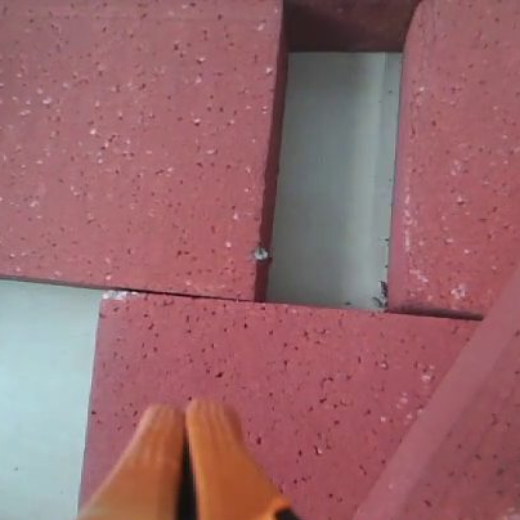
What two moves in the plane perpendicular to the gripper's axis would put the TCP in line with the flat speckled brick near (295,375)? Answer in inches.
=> 1.6 in right and 1.7 in down
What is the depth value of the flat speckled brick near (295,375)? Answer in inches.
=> about 9.2 in
